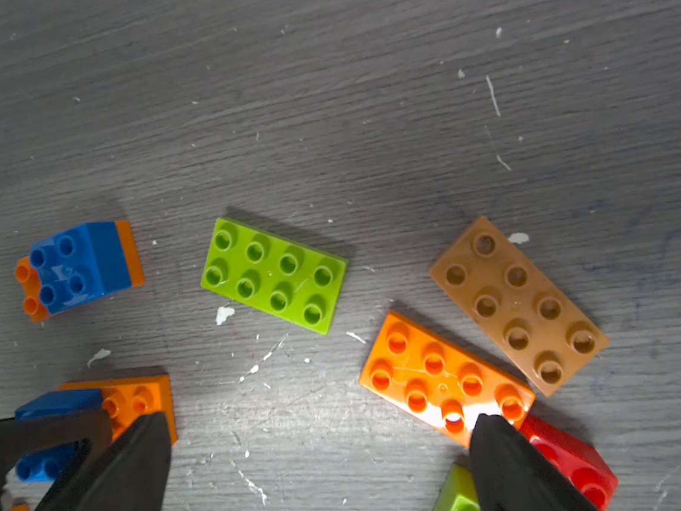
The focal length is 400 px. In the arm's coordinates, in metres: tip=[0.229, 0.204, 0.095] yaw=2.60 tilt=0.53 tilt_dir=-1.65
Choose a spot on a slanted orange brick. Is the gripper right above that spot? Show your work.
Slanted orange brick: pixel (418, 371)
Where the gripper would land: (381, 332)
Offset right in the image ≈ 0.015 m
Offset up in the image ≈ -0.013 m
Image right, in the arm's axes = (cos(yaw), sin(yaw)) = (cos(2.60), sin(2.60)) = (-0.857, 0.516)
Image up, in the arm's axes = (-sin(yaw), cos(yaw)) = (-0.516, -0.857)
Move = offset right · image right + offset up · image up = 0.015 · (-0.857, 0.516) + (-0.013) · (-0.516, -0.857) = (-0.006, 0.019) m
Target = tip + move = (0.229, 0.204) + (-0.006, 0.019) = (0.223, 0.223) m
Distance to move = √((-0.006)² + 0.019²) = 0.01992 m
Lined up (within 0.02 m)? 0.01992 < 0.02, so yes
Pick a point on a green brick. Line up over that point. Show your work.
Green brick: pixel (266, 271)
Where the gripper would land: (381, 332)
Offset right in the image ≈ -0.051 m
Offset up in the image ≈ 0.022 m
Image right, in the arm's axes = (cos(yaw), sin(yaw)) = (cos(2.60), sin(2.60)) = (-0.857, 0.516)
Image up, in the arm's axes = (-sin(yaw), cos(yaw)) = (-0.516, -0.857)
Move = offset right · image right + offset up · image up = -0.051 · (-0.857, 0.516) + 0.022 · (-0.516, -0.857) = (0.032, -0.045) m
Target = tip + move = (0.229, 0.204) + (0.032, -0.045) = (0.261, 0.159) m
Distance to move = √(0.032² + (-0.045)²) = 0.055 m
Already lined up (within 0.02 m)? 0.055 ≥ 0.02, so no
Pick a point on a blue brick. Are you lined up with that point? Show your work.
Blue brick: pixel (79, 264)
Where the gripper would land: (381, 332)
Offset right in the image ≈ -0.132 m
Offset up in the image ≈ 0.025 m
Image right, in the arm's axes = (cos(yaw), sin(yaw)) = (cos(2.60), sin(2.60)) = (-0.857, 0.516)
Image up, in the arm's axes = (-sin(yaw), cos(yaw)) = (-0.516, -0.857)
Move = offset right · image right + offset up · image up = -0.132 · (-0.857, 0.516) + 0.025 · (-0.516, -0.857) = (0.100, -0.090) m
Target = tip + move = (0.229, 0.204) + (0.100, -0.090) = (0.329, 0.114) m
Distance to move = √(0.100² + (-0.090)²) = 0.135 m
Lined up (within 0.02 m)? 0.135 ≥ 0.02, so no
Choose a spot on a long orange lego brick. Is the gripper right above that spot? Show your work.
Long orange lego brick: pixel (518, 307)
Where the gripper would land: (381, 332)
Offset right in the image ≈ 0.053 m
Offset up in the image ≈ 0.014 m
Image right, in the arm's axes = (cos(yaw), sin(yaw)) = (cos(2.60), sin(2.60)) = (-0.857, 0.516)
Image up, in the arm's axes = (-sin(yaw), cos(yaw)) = (-0.516, -0.857)
Move = offset right · image right + offset up · image up = 0.053 · (-0.857, 0.516) + 0.014 · (-0.516, -0.857) = (-0.053, 0.015) m
Target = tip + move = (0.229, 0.204) + (-0.053, 0.015) = (0.176, 0.219) m
Distance to move = √((-0.053)² + 0.015²) = 0.055 m
Lined up (within 0.02 m)? 0.055 ≥ 0.02, so no
